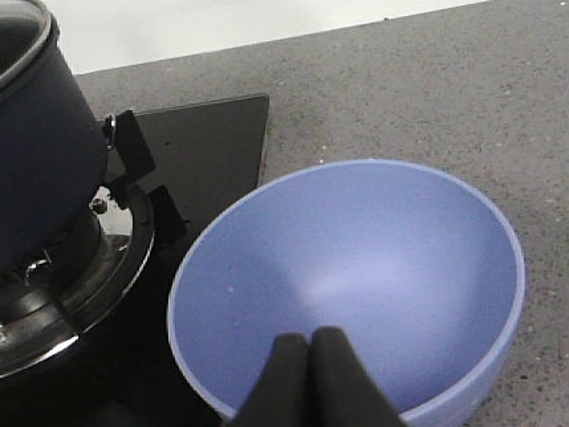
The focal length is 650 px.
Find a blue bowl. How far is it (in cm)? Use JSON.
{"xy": [390, 252], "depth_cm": 35.3}
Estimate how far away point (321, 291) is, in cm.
34.5
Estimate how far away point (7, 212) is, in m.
0.312
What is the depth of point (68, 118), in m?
0.340
